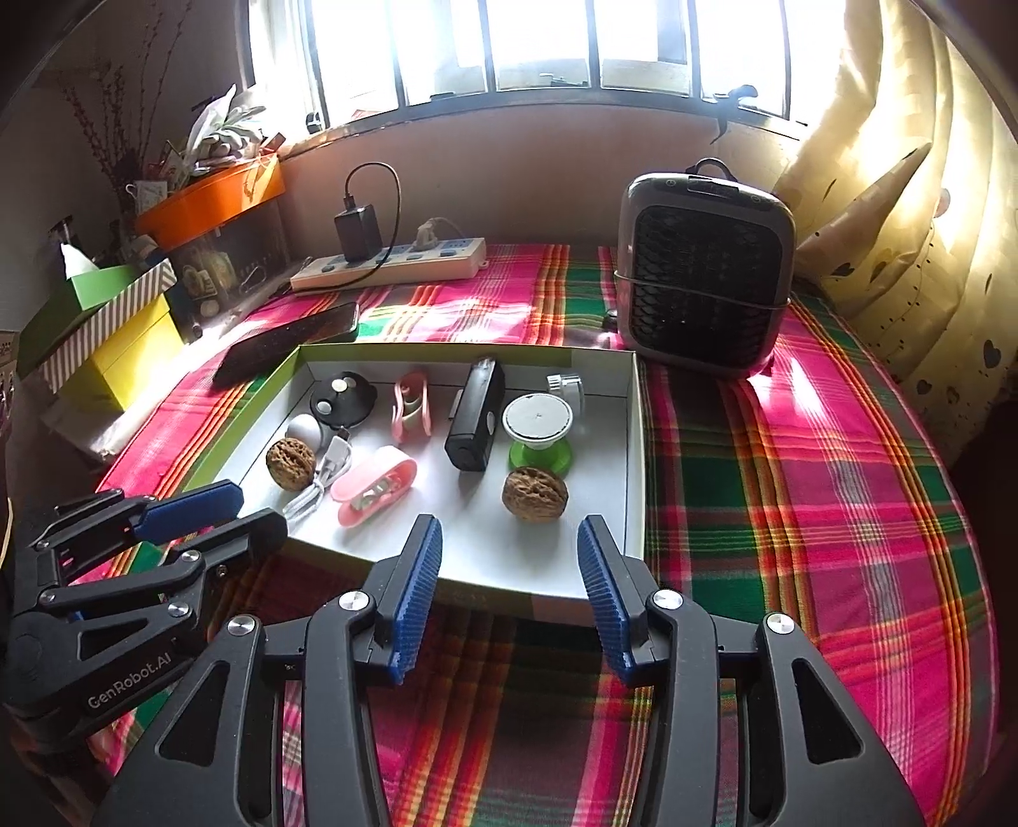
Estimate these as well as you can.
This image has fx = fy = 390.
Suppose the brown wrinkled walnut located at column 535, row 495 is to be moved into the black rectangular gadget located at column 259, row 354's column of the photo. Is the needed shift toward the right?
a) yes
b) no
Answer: b
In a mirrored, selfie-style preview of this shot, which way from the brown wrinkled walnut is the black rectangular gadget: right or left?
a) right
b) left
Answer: a
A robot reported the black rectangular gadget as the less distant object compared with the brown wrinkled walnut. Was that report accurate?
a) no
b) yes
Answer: a
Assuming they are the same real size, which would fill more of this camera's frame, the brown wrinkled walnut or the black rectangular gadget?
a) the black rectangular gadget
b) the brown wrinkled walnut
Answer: b
